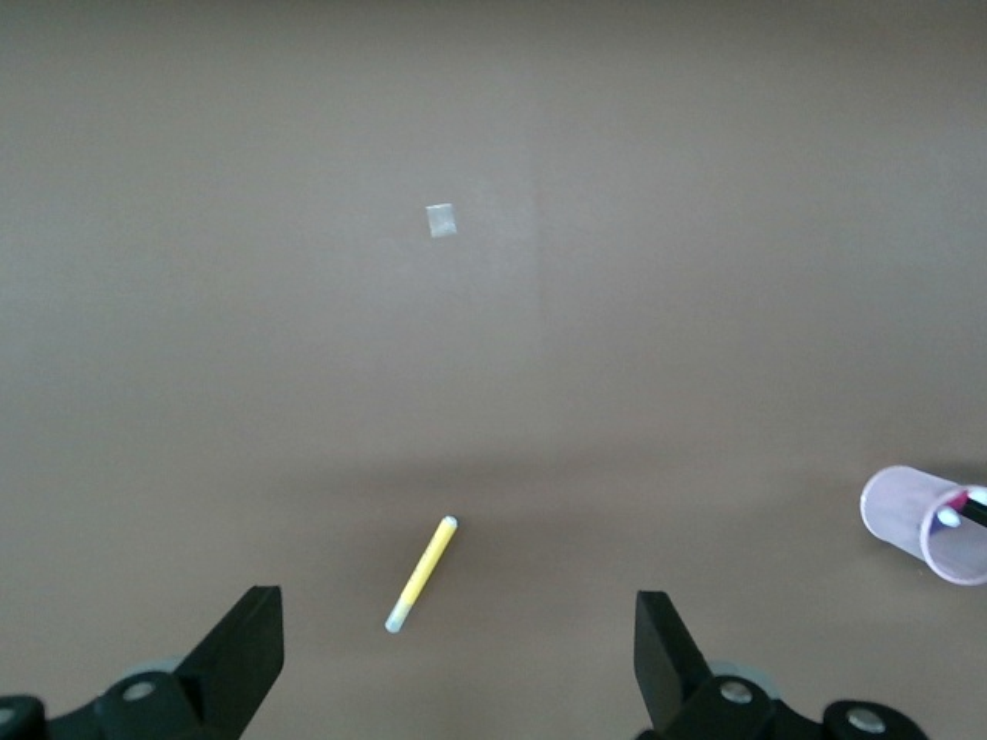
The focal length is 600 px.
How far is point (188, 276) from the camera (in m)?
0.57
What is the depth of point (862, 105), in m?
0.58
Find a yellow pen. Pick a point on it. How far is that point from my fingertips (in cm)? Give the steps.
Where the fingertips would meet: pixel (460, 602), depth ≈ 16.4 cm
Yellow pen: pixel (448, 528), depth ≈ 59.3 cm
Ahead = object depth - fingertip depth = 59.3 - 16.4 = 42.9 cm
Right of the fingertips ≈ -4.0 cm
Down from the fingertips ≈ 8.8 cm
Straight-line distance = √(ahead² + right² + down²) = √(42.9² + (-4.0)² + 8.8²) = 44.0 cm
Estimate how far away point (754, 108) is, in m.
0.58
